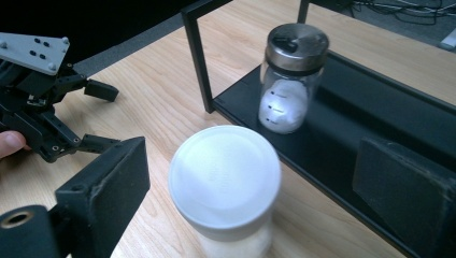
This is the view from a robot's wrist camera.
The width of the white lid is 5.2 cm.
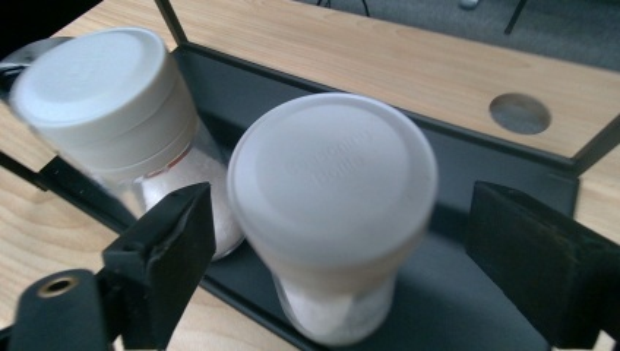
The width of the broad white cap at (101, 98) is 5.0 cm.
